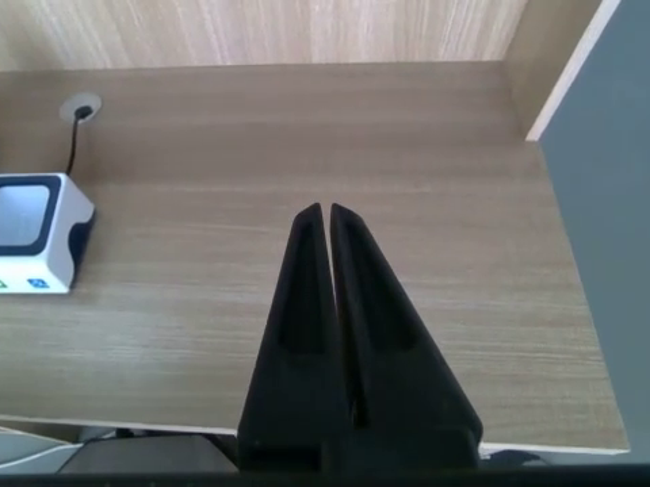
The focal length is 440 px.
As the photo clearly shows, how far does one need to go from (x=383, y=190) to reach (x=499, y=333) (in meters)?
0.194

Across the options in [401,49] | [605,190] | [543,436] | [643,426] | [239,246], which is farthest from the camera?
[605,190]

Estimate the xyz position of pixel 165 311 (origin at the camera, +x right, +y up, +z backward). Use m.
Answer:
(-0.161, -0.069, -0.432)

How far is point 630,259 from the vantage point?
50.63 inches

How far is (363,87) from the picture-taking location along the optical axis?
0.600 metres

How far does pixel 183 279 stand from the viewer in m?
0.451

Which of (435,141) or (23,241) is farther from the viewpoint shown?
(435,141)

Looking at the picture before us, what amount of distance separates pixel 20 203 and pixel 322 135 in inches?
13.71

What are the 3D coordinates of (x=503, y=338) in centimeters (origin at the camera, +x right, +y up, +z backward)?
(16.6, -9.0, -43.0)

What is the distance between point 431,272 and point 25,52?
0.623 meters

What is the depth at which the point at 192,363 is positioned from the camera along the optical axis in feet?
1.332

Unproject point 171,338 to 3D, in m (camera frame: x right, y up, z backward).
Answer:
(-0.150, -0.093, -0.417)

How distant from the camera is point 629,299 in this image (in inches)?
47.94

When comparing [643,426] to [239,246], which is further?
[643,426]

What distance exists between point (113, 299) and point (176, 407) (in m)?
0.134

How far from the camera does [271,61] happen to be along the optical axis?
1.999 ft

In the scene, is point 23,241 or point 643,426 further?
point 643,426

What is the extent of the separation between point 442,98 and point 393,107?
0.066 m

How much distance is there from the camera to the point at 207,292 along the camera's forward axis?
0.444 m

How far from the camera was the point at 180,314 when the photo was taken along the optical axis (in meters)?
0.431

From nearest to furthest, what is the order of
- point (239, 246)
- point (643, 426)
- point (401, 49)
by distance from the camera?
point (239, 246) < point (401, 49) < point (643, 426)

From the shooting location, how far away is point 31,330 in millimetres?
417

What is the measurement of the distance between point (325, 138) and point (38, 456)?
101.7 centimetres
